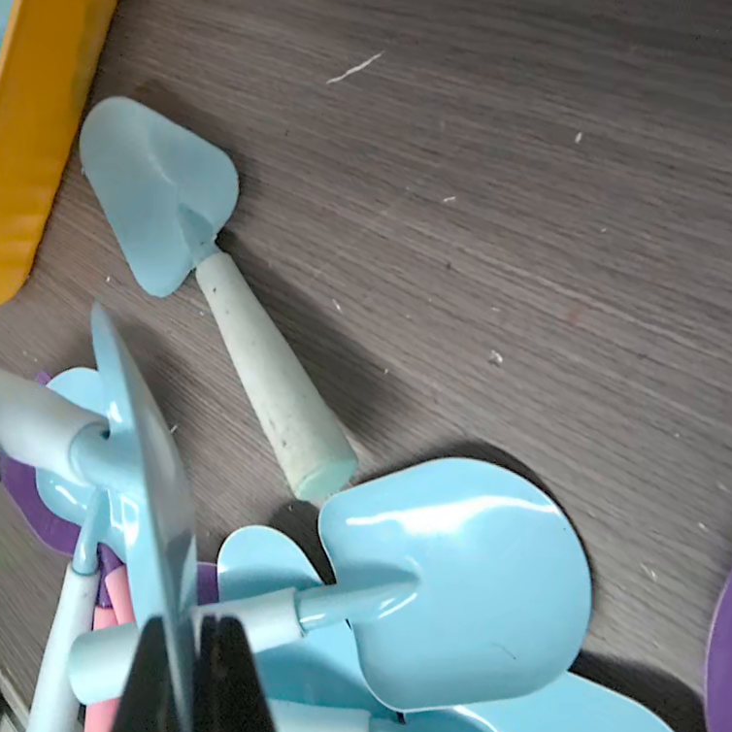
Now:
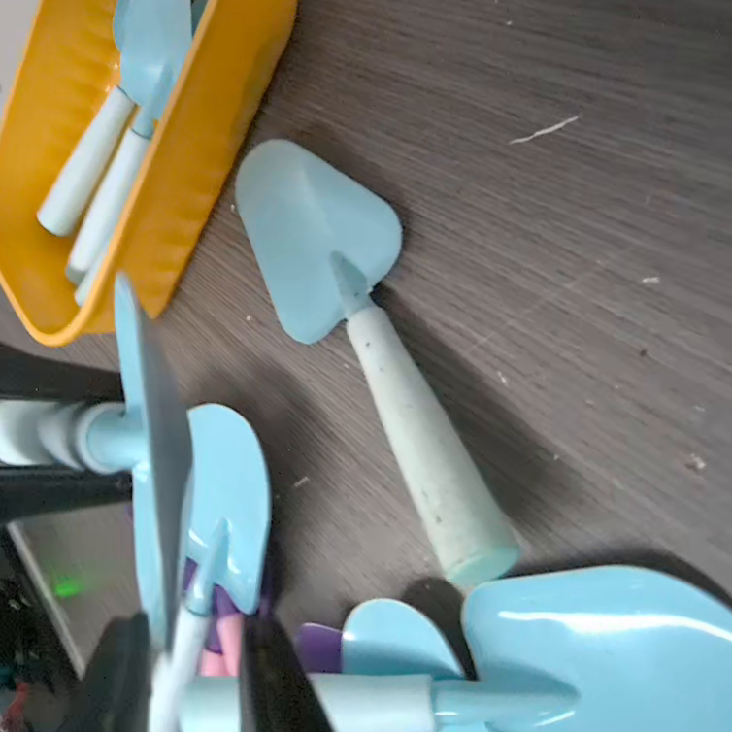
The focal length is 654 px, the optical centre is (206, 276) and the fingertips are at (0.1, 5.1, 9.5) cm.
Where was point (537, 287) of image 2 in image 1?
[359, 217]
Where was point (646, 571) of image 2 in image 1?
[463, 460]
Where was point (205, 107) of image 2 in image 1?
[38, 70]
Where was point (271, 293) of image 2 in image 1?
[125, 252]
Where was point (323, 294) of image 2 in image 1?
[173, 247]
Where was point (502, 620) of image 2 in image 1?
[351, 527]
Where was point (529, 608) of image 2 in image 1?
[373, 511]
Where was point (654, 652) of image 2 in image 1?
[474, 530]
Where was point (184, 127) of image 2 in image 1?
[19, 92]
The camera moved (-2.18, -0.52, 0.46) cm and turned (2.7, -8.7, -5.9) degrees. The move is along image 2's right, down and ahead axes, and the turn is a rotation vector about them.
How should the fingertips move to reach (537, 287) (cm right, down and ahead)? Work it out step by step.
In image 1: (359, 217)
Lens distortion: small
Corrected for the turn = (359, 217) rotated by (-2.7, 8.7, 5.9) degrees = (472, 268)
Disparity in x = 472 − 537 = -65 px
Pixels from centre = 472 − 206 = 266 px
Depth = (focal length × move right − pixels from centre × move ahead) / disparity = (654 × (-2.18) − 266 × 0.46) / (-65) = (-1425.72 − 122.36) / (-65) = -1548.08 / (-65) = 23.8 cm
Right of the camera = (x − centre x) × depth / focal length = (537 − 206) × 23.8 / 654 = 12.0 cm
Down from the camera = (y − centre y) × depth / focal length = (287 − 276) × 23.8 / 654 = 0.4 cm
Offset = (right, down, depth) − fingertips = (12.0, 0.4, 23.8) − (0.1, 5.1, 9.5) = (11.9, -4.7, 14.3) cm
Between the fingers? no
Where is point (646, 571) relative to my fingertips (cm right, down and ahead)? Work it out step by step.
In image 1: (463, 460)
Lens distortion: small
Corrected for the turn = (463, 460) rotated by (-2.7, 8.7, 5.9) degrees = (567, 542)
Disparity in x = 567 − 646 = -79 px
Pixels from centre = 567 − 206 = 361 px
Depth = (focal length × move right − pixels from centre × move ahead) / disparity = (654 × (-2.18) − 361 × 0.46) / (-79) = (-1425.72 − 166.06) / (-79) = -1591.78 / (-79) = 20.1 cm
Right of the camera ≈ 13.6 cm
Down from the camera ≈ 8.5 cm
Offset = (right, down, depth) − fingertips = (13.6, 8.5, 20.1) − (0.1, 5.1, 9.5) = (13.5, 3.4, 10.6) cm
Between the fingers? no
